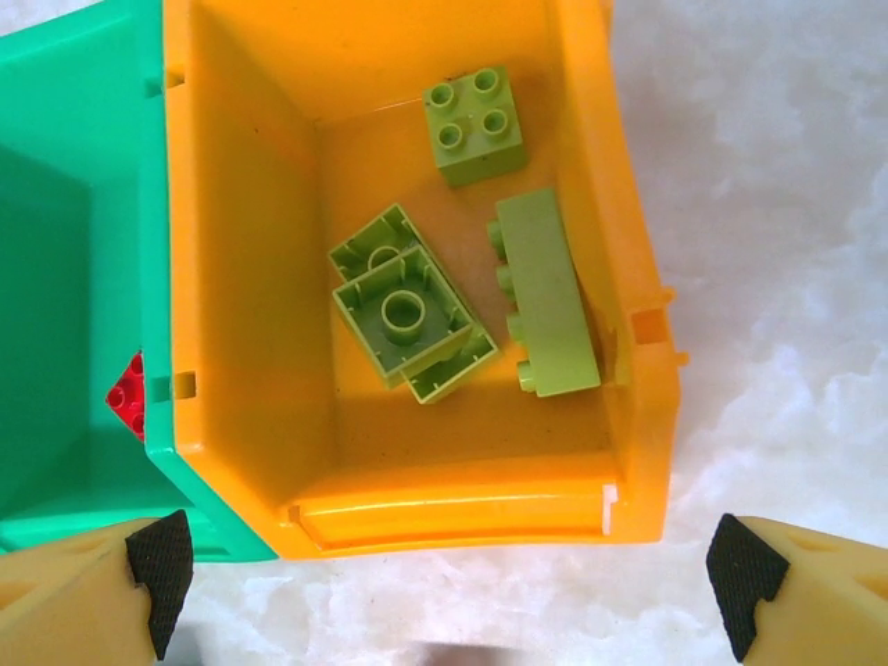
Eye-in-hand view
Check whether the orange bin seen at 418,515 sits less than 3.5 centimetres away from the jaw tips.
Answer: no
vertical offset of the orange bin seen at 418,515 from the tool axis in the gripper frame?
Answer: down: 4.4 centimetres
